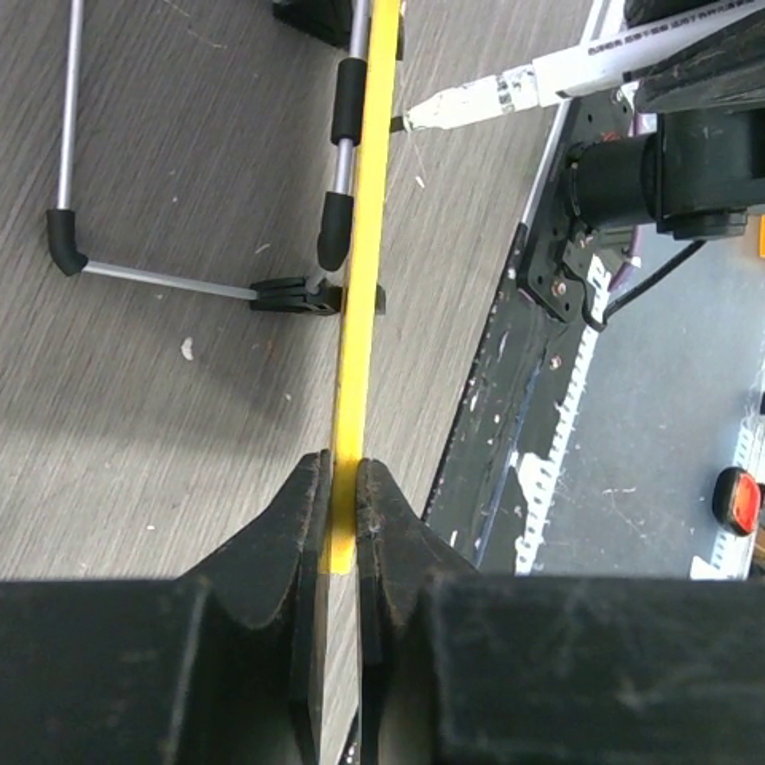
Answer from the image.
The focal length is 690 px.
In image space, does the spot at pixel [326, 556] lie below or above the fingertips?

below

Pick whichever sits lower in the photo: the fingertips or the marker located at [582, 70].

the fingertips

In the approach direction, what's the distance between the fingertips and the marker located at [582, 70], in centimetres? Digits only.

5.5

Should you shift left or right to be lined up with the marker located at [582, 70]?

right

